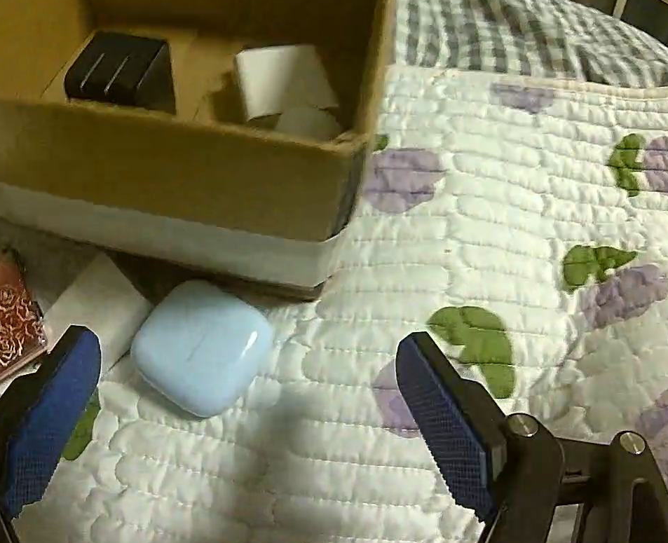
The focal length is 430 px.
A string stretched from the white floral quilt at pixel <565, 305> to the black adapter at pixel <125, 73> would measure 8.9 inches.
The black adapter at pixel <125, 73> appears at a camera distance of 5.9 inches.
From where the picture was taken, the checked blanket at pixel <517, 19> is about 10.8 inches away.
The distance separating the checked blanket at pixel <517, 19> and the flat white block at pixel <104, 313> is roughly 13.4 inches.
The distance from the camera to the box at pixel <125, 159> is 4.0 inches.
